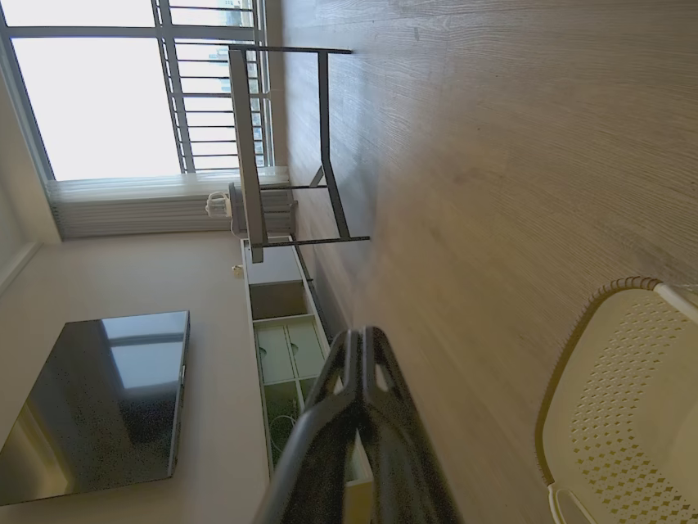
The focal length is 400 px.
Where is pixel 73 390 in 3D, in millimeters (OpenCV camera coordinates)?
(-1325, 618, 1935)

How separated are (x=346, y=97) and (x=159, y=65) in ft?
7.62

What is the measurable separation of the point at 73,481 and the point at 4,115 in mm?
2780

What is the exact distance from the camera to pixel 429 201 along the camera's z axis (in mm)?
1071

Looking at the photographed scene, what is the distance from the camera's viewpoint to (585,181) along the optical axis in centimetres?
57.2

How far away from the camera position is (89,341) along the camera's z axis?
224.5 cm

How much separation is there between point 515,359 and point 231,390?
1.69 m

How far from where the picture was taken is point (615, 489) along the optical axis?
1.491ft

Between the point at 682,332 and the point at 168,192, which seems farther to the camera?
the point at 168,192

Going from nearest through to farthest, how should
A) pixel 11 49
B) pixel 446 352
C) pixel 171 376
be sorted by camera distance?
pixel 446 352 < pixel 171 376 < pixel 11 49

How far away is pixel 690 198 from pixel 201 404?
207.5 cm

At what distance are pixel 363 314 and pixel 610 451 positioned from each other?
1.34 meters

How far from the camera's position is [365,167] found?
5.198 feet

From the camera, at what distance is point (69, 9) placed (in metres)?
2.99

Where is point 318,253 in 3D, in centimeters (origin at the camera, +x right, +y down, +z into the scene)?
(-19.8, -5.4, 272.1)

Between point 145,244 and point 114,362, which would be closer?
point 114,362

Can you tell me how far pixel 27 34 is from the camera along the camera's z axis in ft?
9.78

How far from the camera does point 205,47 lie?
3.32 metres

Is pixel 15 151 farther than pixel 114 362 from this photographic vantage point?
Yes

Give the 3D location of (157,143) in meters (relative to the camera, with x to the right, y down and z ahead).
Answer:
(-1.641, -1.014, 3.529)

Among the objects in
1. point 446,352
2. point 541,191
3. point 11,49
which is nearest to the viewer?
point 541,191

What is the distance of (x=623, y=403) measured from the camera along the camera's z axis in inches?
17.41

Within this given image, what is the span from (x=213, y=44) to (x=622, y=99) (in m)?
3.52
